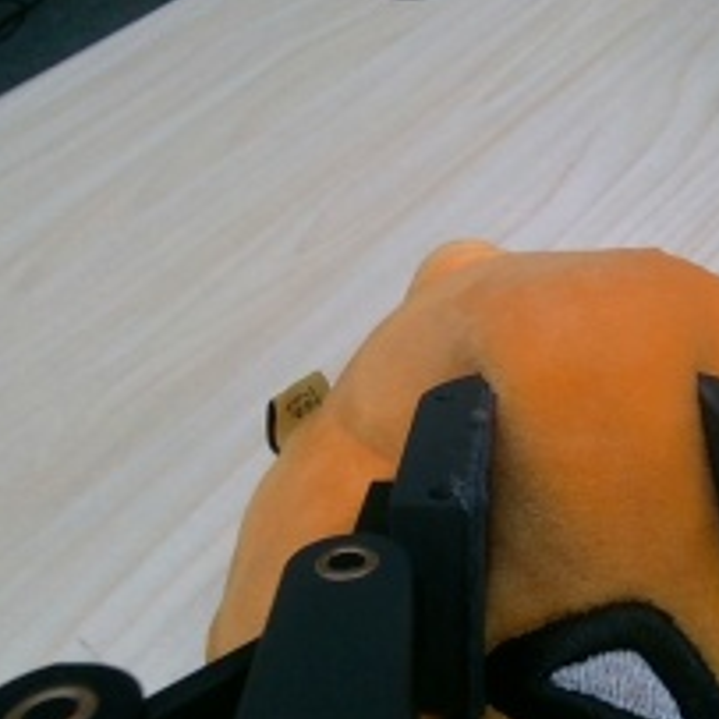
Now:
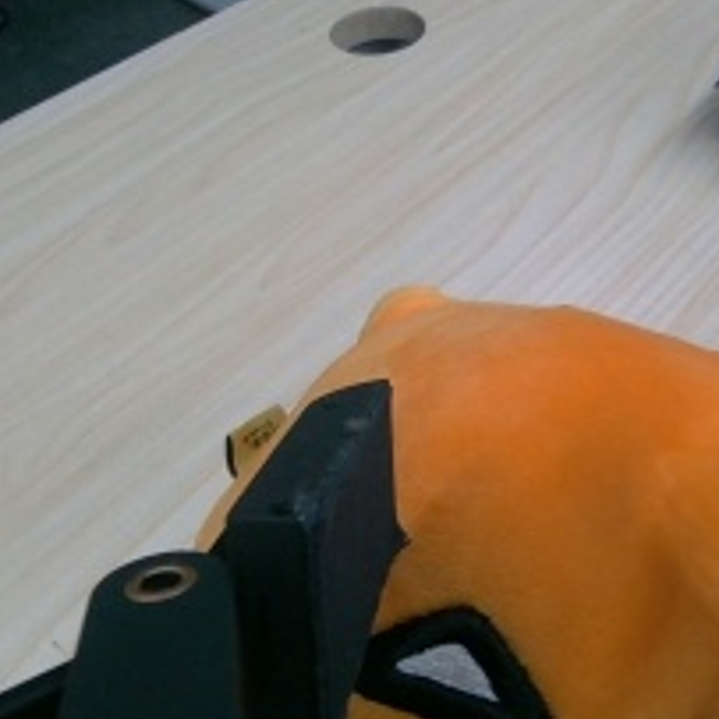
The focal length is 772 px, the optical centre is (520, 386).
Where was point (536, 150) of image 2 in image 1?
[594, 97]
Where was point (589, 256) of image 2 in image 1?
[655, 214]
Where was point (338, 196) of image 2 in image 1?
[378, 152]
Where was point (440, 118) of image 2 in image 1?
[488, 65]
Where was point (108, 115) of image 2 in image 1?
[135, 70]
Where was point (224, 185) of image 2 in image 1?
[258, 143]
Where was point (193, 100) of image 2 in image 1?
[224, 53]
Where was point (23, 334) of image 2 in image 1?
[48, 306]
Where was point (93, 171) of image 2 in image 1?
[121, 131]
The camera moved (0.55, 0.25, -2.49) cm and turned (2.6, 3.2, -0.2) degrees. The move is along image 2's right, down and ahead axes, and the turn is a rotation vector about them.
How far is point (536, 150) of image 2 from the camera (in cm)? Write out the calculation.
In image 1: (594, 97)
Lens distortion: small
Corrected for the turn = (594, 97) rotated by (-2.6, -3.2, 0.2) degrees = (551, 137)
Parallax in x = 551 − 536 = 15 px
Pixels from centre = 551 − 520 = 31 px
Depth = (focal length × move right − pixels from centre × move ahead) ÷ parallax = (772 × 0.55 − 31 × (-2.49)) ÷ 15 = (424.6 − (-77.19)) ÷ 15 = 501.79 ÷ 15 = 33.5 cm
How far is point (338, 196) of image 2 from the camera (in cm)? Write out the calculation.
In image 1: (378, 152)
Lens distortion: small
Corrected for the turn = (378, 152) rotated by (-2.6, -3.2, 0.2) degrees = (336, 187)
Parallax in y = 187 − 196 = -9 px, too small to triangulate
Depth ≈ 32.0 cm
